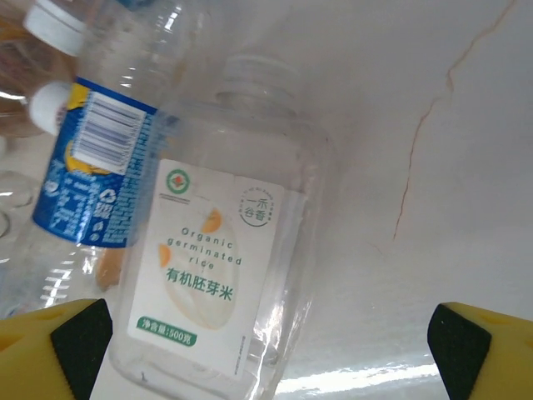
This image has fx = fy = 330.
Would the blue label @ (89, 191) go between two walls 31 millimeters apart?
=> no
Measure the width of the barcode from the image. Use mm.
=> 25 millimeters
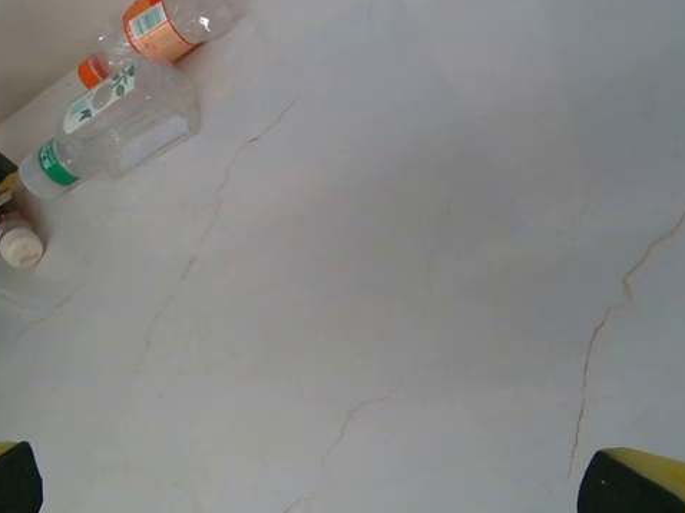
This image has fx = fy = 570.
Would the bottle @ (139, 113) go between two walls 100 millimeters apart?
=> yes
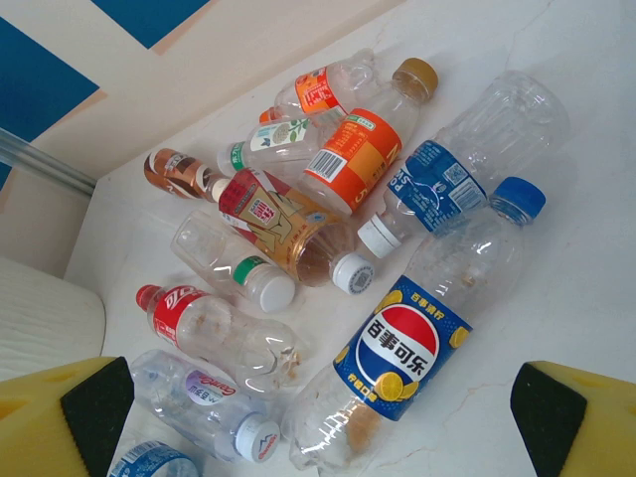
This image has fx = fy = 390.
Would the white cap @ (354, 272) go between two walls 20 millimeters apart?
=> no
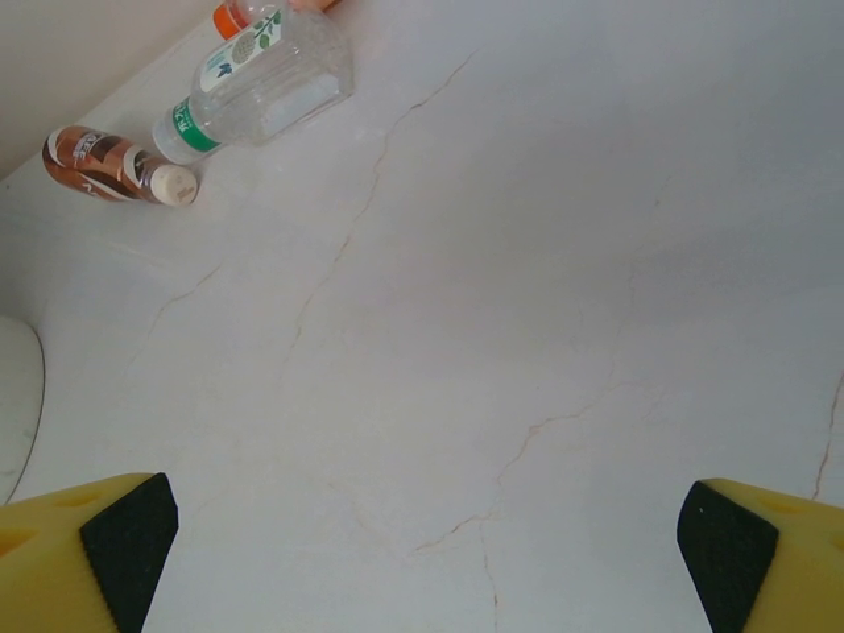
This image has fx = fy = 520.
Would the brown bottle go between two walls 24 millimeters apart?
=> no
